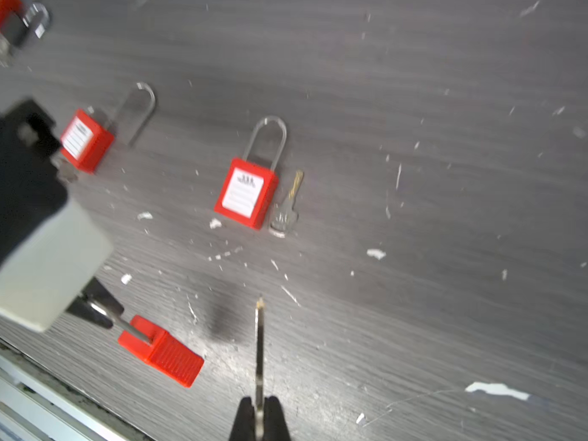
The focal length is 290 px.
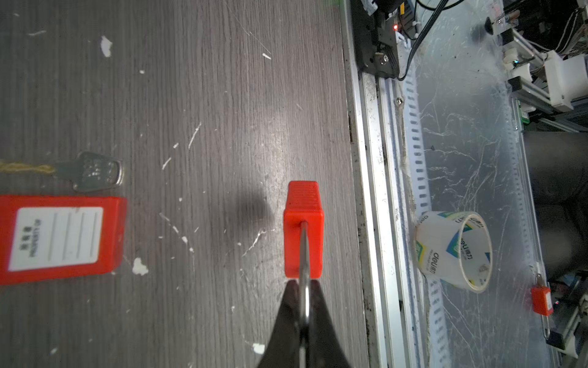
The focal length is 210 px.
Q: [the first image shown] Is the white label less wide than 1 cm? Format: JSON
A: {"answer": false}
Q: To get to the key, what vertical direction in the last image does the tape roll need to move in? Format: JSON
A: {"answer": "up"}
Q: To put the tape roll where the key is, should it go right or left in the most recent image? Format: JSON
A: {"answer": "left"}
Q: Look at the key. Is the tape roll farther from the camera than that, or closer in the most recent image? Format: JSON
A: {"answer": "farther"}
